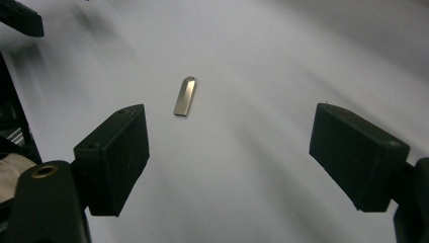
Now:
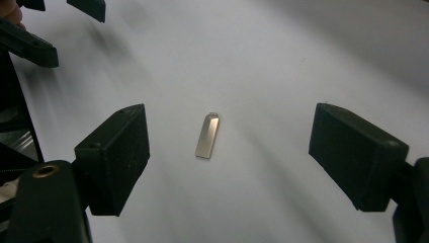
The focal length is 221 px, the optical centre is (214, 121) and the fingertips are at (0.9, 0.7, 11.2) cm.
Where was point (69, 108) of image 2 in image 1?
[56, 85]
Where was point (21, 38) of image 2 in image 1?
[8, 5]
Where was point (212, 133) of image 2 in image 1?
[189, 93]
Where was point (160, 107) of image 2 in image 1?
[142, 77]
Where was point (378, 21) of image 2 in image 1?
out of view
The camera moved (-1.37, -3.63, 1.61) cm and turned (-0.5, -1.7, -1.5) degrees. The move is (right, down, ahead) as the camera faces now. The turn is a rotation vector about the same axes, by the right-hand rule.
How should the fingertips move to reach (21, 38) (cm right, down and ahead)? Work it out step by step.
Same point in image 1: (8, 5)
Lens distortion: small
With the camera's turn undone = (8, 5) rotated by (0.5, 1.7, 1.5) degrees = (22, 0)
Shift in y = 0 − 38 = -38 px
Pixels from centre = 0 − 121 = -121 px
Depth = (focal length × move down − pixels from centre × move ahead) ÷ shift = (221 × (-3.63) − (-121) × 1.61) ÷ (-38) = (-802.23 − (-194.81)) ÷ (-38) = -607.42 ÷ (-38) = 16.0 cm
Right of the camera = (x − centre x) × depth ÷ focal length = (21 − 214) × 16.0 ÷ 221 = -14.0 cm
Down from the camera = (y − centre y) × depth ÷ focal length = (38 − 121) × 16.0 ÷ 221 = -6.0 cm
From the fingertips = (right, down, depth) − fingertips = (-14.0, -6.0, 16.0) − (0.9, 0.7, 11.2) = (-14.9, -6.7, 4.8) cm
If I closed now, would that point be between the fingertips? no
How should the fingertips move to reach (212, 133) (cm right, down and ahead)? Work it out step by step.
Same point in image 1: (189, 93)
Lens distortion: small
With the camera's turn undone = (189, 93) rotated by (0.5, 1.7, 1.5) degrees = (196, 91)
Shift in y = 91 − 133 = -42 px
Pixels from centre = 91 − 121 = -30 px
Depth = (focal length × move down − pixels from centre × move ahead) ÷ shift = (221 × (-3.63) − (-30) × 1.61) ÷ (-42) = (-802.23 − (-48.3)) ÷ (-42) = -753.93 ÷ (-42) = 18.0 cm
Right of the camera = (x − centre x) × depth ÷ focal length = (212 − 214) × 18.0 ÷ 221 = -0.2 cm
Down from the camera = (y − centre y) × depth ÷ focal length = (133 − 121) × 18.0 ÷ 221 = 1.0 cm
From the fingertips = (right, down, depth) − fingertips = (-0.2, 1.0, 18.0) − (0.9, 0.7, 11.2) = (-1.1, 0.3, 6.8) cm
If I closed now, would that point be between the fingertips? no
